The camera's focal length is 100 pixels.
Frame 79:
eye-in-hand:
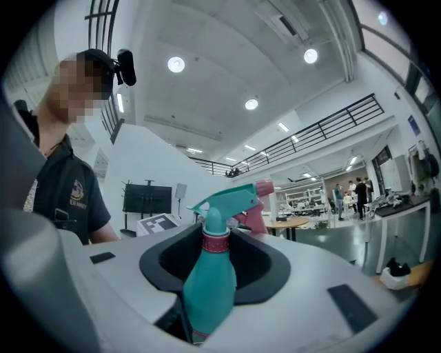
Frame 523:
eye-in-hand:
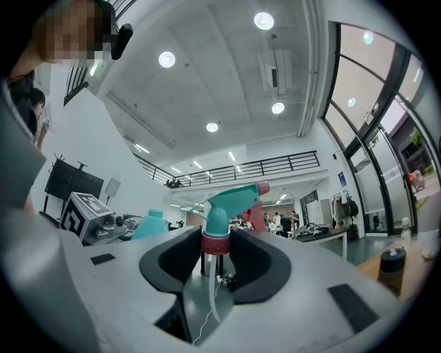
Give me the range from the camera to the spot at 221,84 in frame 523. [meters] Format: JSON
{"estimate_m": 2.97}
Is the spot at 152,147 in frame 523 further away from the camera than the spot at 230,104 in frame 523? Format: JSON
{"estimate": true}
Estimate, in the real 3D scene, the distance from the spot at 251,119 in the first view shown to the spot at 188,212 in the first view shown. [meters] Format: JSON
{"estimate_m": 4.66}
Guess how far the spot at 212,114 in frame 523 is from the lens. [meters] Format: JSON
{"estimate_m": 4.00}
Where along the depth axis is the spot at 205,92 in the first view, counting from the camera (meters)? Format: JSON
{"estimate_m": 3.36}
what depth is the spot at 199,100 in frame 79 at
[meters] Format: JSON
{"estimate_m": 3.65}
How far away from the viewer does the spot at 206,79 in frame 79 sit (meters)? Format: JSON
{"estimate_m": 2.91}
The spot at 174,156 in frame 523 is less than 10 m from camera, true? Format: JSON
{"estimate": true}
